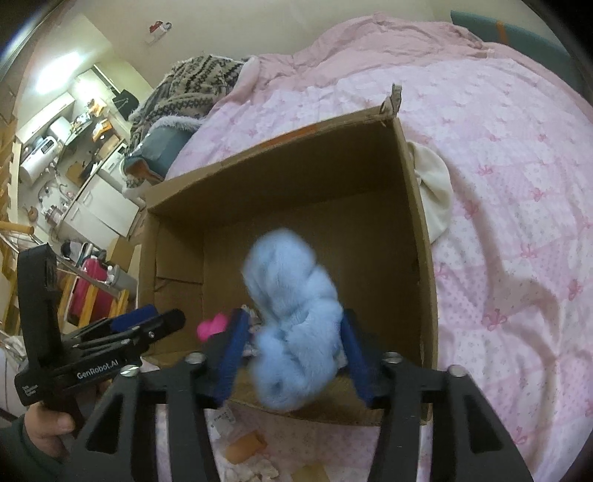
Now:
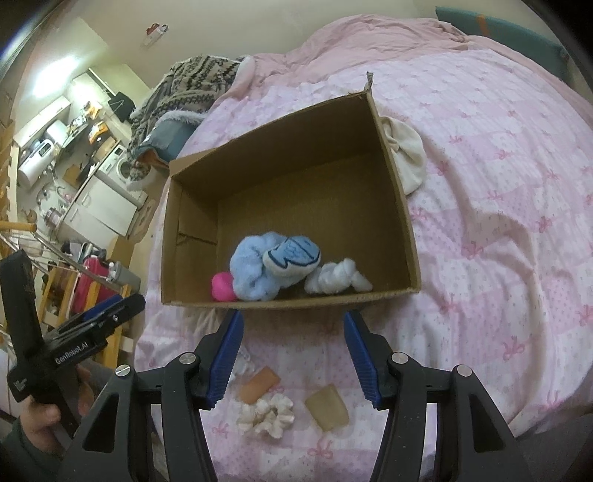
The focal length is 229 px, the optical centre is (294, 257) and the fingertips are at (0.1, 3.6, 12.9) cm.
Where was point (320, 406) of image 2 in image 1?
[306, 479]
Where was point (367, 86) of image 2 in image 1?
[393, 106]
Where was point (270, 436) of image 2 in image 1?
out of view
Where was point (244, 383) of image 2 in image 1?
[229, 444]
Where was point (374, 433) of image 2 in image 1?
out of view
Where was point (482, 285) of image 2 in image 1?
[499, 371]
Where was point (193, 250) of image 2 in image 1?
[174, 295]
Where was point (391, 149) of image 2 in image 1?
[418, 188]
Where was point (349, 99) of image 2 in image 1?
[371, 124]
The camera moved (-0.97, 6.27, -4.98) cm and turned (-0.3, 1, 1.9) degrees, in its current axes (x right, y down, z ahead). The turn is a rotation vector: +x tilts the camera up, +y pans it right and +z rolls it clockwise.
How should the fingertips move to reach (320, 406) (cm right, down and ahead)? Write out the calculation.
Same point in image 1: (306, 479)
Lens distortion: too large to triangulate
Estimated depth ~ 18.2 cm
Right of the camera ~ 2.4 cm
Down from the camera ~ 14.1 cm
From the fingertips = (right, down, depth) - fingertips = (2.4, 14.1, 18.2) - (0.1, 3.6, 12.9) = (2.3, 10.5, 5.3) cm
Between the fingers? no
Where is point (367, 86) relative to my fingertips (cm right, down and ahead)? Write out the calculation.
Same point in image 1: (393, 106)
Lens distortion: too large to triangulate
Estimated depth ~ 16.9 cm
Right of the camera ~ 7.1 cm
Down from the camera ~ -16.7 cm
From the fingertips = (right, down, depth) - fingertips = (7.1, -16.7, 16.9) - (0.1, 3.6, 12.9) = (7.0, -20.3, 4.0) cm
Between the fingers? no
